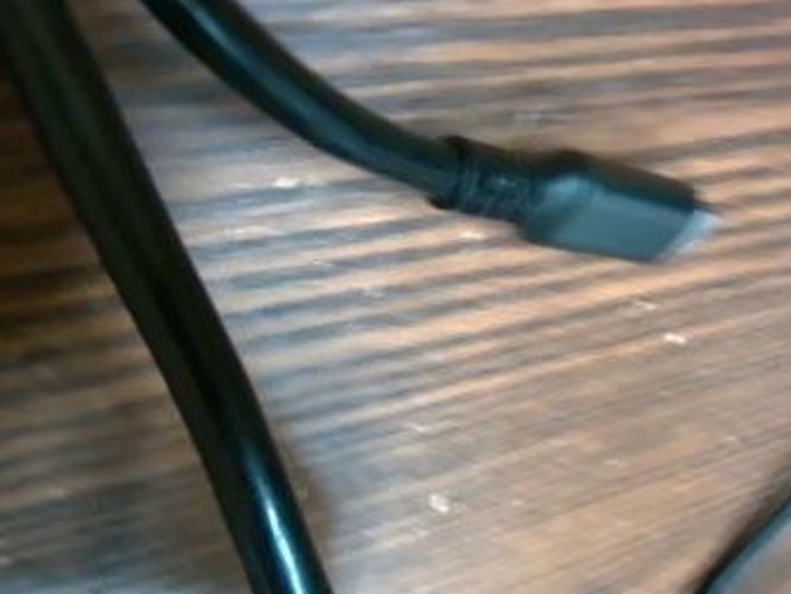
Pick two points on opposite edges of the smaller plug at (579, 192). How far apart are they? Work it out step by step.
Actual size ≈ 1.1 cm
Opposite edges: (569, 247), (587, 154)
Size in pixels = √((587 − 569)² + (247 − 154)²) = 95 px
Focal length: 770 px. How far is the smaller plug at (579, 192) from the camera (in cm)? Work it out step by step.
Distance from the camera = focal length × actual size / size in pixels = 770 × 1.1 / 95 = 8.9 cm
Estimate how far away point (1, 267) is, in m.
0.067
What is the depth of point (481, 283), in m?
0.093
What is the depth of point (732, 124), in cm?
9.9
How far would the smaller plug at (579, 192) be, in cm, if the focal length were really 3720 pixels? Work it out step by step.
Distance from the camera = focal length × actual size / size in pixels = 3720 × 1.1 / 95 = 43.1 cm
